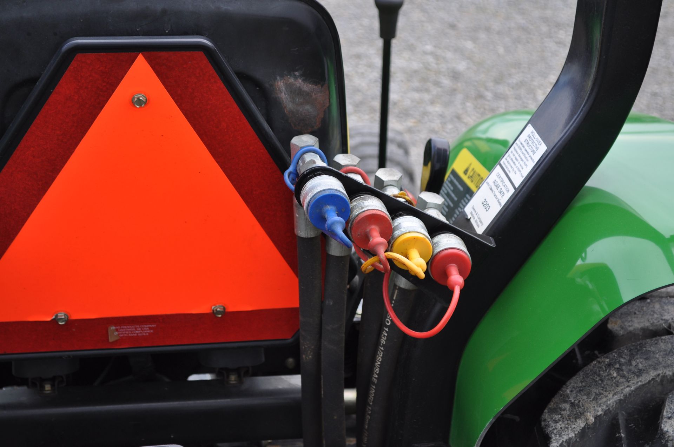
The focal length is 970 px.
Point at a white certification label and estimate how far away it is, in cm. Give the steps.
Pixel: (505, 179)
Endpoints: (472, 225), (537, 133)
Apparent size = √((537 - 472)² + (225 - 133)²) = 113 px
True size ≈ 12.8 cm
Depth = focal length · true size / apparent size = 970 · 12.8 / 113 = 109.9 cm
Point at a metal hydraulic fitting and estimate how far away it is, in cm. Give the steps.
Pixel: (327, 206)
Endpoints: (314, 177), (349, 248)
Apparent size = √((349 - 314)² + (248 - 177)²) = 79 px
True size ≈ 7.7 cm
Depth = focal length · true size / apparent size = 970 · 7.7 / 79 = 94.5 cm
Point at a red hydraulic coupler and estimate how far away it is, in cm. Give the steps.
Pixel: (370, 228)
Endpoints: (362, 195), (380, 270)
Apparent size = √((380 - 362)² + (270 - 195)²) = 77 px
True size ≈ 7.7 cm
Depth = focal length · true size / apparent size = 970 · 7.7 / 77 = 97.0 cm
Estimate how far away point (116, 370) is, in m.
1.36
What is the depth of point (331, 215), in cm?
94.3
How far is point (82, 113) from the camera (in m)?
1.04
